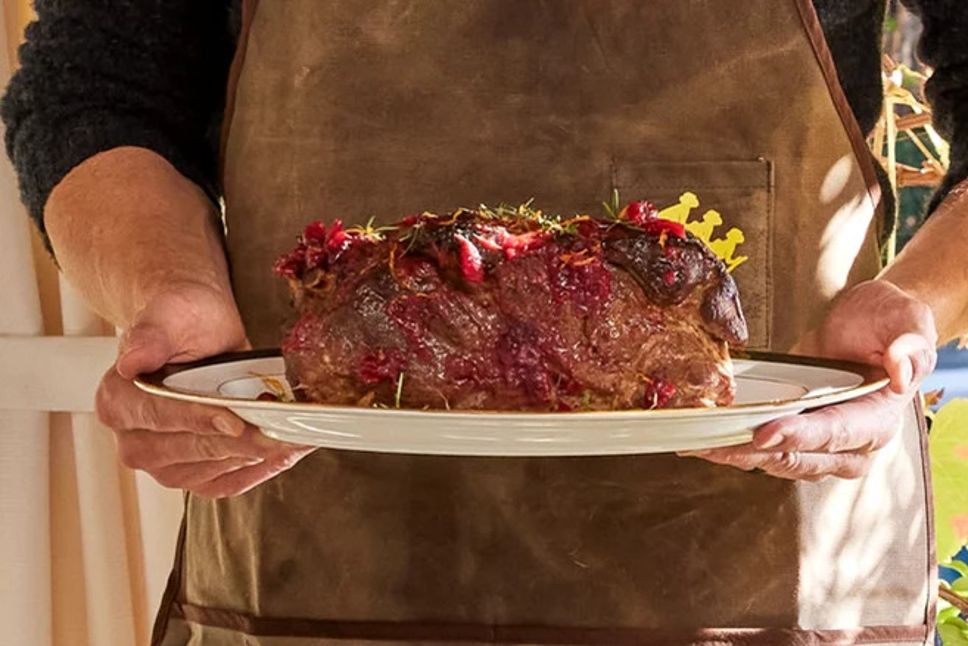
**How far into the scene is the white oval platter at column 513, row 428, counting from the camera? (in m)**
~1.072 m

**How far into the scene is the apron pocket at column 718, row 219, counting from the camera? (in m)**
~1.433 m

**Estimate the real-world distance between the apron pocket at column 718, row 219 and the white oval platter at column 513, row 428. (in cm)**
~40.1 cm

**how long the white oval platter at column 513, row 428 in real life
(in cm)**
~37.6 cm

